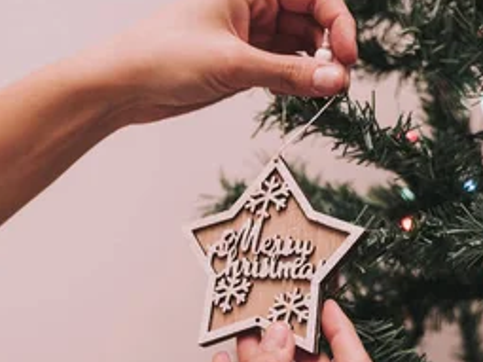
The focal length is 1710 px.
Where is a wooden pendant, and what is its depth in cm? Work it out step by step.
Pixel: (269, 258)
Edge pixels: (226, 338), (300, 188)
Span in the image = √((300 - 226)² + (338 - 188)²) = 167 px
Physical span ≈ 7.6 cm
Distance from the camera = focal length · physical span / span in the image = 1710 · 7.6 / 167 = 77.8 cm
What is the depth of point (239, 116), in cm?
124.6
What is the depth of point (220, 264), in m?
0.792
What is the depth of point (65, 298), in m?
1.238
